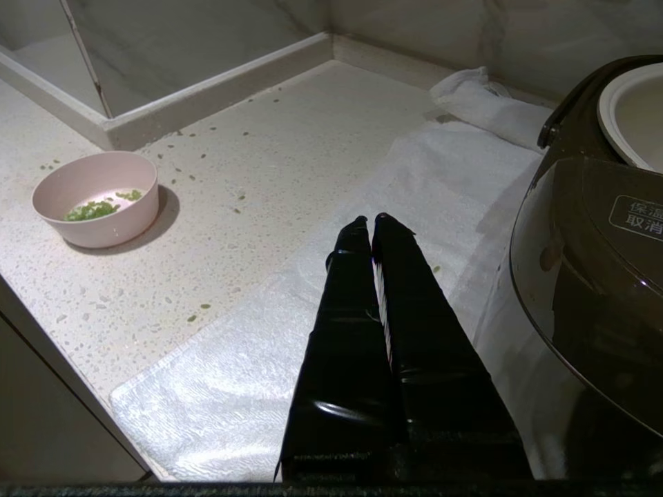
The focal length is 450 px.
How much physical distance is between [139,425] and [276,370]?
0.100 m

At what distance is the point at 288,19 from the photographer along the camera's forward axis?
691mm

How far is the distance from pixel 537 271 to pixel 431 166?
361 mm

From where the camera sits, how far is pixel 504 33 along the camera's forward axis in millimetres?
582

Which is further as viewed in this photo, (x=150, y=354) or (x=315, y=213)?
(x=315, y=213)

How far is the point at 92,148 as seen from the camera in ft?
1.917

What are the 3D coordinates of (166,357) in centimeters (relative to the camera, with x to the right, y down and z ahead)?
(-12.9, 8.5, 34.9)

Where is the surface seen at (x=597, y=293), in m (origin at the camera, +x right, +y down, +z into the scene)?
(0.091, 0.015, 0.149)

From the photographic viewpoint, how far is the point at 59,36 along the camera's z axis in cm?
51.3

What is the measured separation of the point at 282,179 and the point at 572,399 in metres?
0.411

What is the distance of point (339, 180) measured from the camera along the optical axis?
0.521 meters

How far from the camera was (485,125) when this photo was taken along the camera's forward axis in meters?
0.550

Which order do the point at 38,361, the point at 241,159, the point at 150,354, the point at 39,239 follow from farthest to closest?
the point at 38,361
the point at 241,159
the point at 39,239
the point at 150,354

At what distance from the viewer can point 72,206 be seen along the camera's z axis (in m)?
0.490

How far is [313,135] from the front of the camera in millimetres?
596

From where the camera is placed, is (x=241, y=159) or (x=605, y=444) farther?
(x=241, y=159)

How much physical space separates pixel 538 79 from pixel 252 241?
43.6 centimetres
